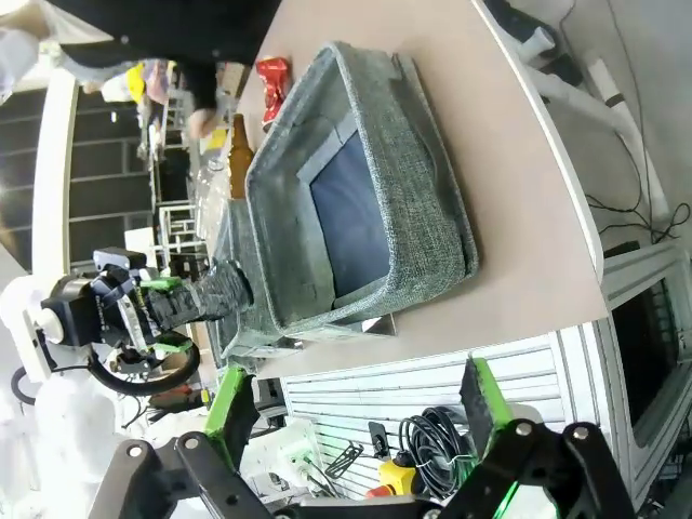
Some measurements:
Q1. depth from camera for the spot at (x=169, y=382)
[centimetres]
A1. Around 39.3 cm.

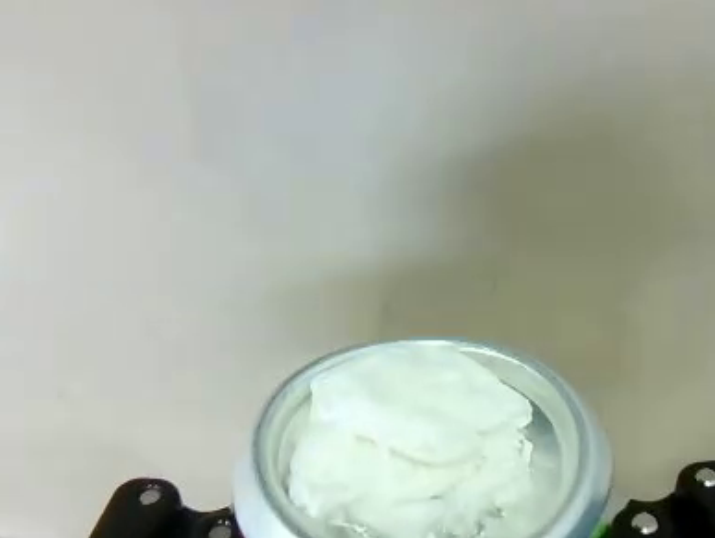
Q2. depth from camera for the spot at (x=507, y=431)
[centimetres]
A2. Around 10.1 cm.

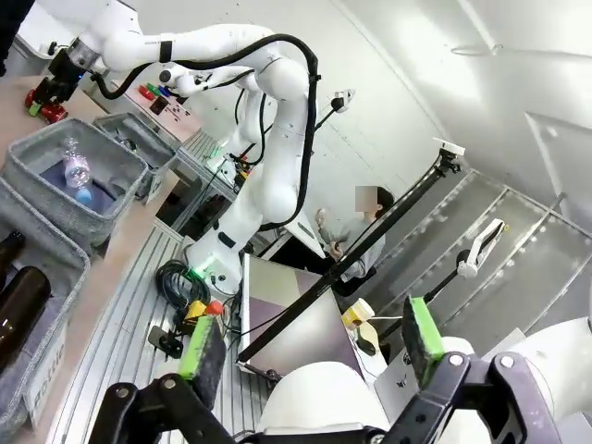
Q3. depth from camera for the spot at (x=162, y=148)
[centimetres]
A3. Around 97.6 cm.

